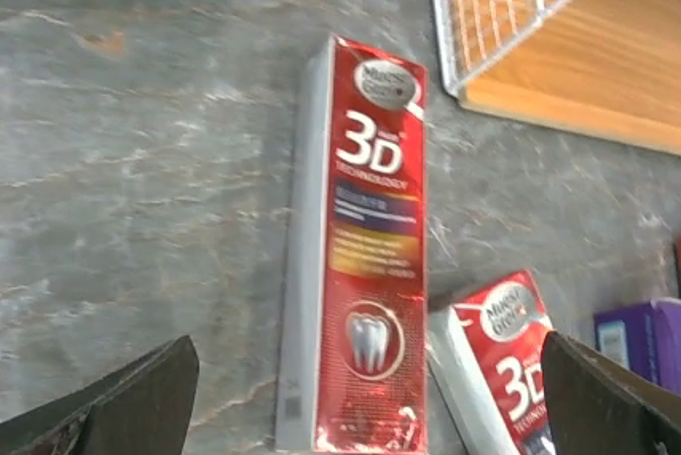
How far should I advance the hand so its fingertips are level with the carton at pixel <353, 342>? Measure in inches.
It's 2.7 in.

